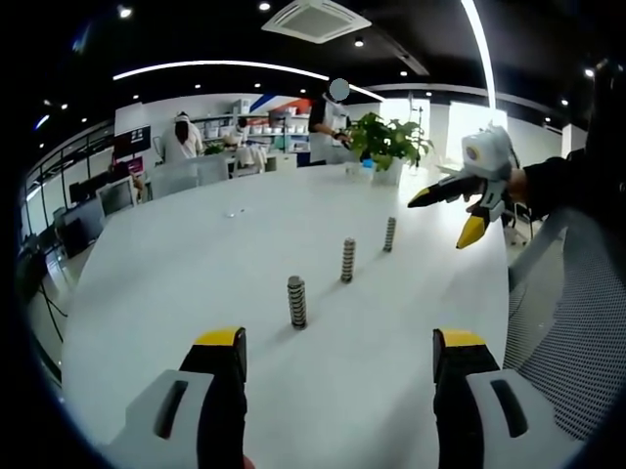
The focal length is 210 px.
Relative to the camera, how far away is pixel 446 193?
0.289m

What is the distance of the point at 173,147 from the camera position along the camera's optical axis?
1252 millimetres

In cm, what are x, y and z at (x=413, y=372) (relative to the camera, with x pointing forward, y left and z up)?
(14.4, -7.6, -11.8)

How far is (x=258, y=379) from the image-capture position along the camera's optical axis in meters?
0.135

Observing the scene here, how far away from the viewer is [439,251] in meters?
0.349

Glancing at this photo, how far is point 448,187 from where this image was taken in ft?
0.939

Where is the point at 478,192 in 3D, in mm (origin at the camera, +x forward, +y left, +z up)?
(265, -247, 77)

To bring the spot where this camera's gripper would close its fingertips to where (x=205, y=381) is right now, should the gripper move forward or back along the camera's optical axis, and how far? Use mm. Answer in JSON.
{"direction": "back", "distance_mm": 63}

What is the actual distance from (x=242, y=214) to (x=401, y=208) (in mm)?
449

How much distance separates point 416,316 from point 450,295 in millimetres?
72

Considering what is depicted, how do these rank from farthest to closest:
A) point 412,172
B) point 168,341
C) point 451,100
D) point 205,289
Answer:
point 451,100 → point 412,172 → point 205,289 → point 168,341

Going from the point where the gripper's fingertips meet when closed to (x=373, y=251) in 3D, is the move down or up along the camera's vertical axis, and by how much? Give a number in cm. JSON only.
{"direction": "up", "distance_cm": 3.9}

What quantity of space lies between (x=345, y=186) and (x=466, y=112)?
12.941 feet

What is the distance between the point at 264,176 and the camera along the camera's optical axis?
3.434 feet

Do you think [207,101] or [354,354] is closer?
[354,354]

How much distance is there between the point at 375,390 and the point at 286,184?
2.728 ft

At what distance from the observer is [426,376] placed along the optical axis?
0.451 feet

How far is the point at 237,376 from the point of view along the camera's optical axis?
0.230ft

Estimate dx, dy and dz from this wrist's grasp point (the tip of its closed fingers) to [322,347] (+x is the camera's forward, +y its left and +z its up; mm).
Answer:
(58, 8, -41)

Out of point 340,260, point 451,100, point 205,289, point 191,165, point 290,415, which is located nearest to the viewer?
point 290,415

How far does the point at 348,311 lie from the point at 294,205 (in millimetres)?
407

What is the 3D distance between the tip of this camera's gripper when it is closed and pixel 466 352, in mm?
77

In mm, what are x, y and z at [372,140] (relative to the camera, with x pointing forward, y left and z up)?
(745, -179, 400)

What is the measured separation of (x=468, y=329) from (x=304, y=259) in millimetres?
249

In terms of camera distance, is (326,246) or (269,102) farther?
(269,102)

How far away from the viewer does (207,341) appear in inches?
3.28

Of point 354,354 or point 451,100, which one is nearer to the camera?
point 354,354
